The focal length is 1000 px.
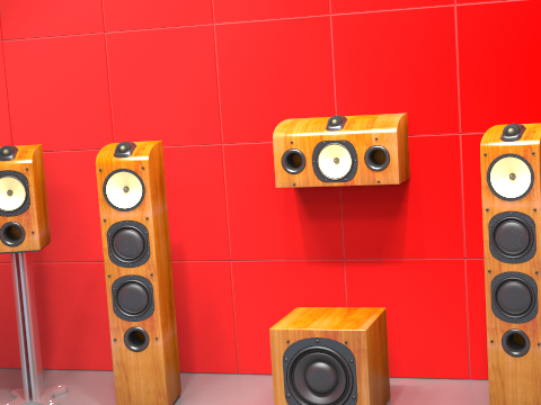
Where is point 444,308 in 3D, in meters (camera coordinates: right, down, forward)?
(0.71, 0.43, 4.01)

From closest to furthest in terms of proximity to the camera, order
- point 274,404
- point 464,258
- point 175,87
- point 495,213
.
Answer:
point 495,213
point 274,404
point 464,258
point 175,87

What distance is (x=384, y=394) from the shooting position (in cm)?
376

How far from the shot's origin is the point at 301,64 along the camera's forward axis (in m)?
4.07

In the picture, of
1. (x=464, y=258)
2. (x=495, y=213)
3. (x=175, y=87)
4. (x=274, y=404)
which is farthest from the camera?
(x=175, y=87)

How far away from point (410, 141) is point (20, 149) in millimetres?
1554

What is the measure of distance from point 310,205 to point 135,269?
2.59 ft

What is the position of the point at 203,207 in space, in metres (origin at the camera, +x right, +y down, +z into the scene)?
(-0.29, 0.02, 4.29)

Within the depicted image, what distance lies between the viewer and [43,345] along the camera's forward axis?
4.62 meters

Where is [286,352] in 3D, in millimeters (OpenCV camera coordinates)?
(60, 542, 3592)

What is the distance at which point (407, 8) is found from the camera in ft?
12.8

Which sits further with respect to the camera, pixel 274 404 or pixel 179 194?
pixel 179 194

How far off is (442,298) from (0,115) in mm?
2122

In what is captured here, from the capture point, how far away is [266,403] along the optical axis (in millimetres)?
3901

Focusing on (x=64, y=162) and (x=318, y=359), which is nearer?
(x=318, y=359)

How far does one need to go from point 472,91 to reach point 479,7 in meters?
0.32

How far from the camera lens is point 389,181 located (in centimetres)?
379

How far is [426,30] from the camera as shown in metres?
3.90

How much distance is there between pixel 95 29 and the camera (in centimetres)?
434

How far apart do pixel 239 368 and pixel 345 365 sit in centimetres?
92

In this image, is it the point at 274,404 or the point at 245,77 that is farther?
the point at 245,77

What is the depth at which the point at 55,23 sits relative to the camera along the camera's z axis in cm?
439

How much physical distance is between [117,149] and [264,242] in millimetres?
791
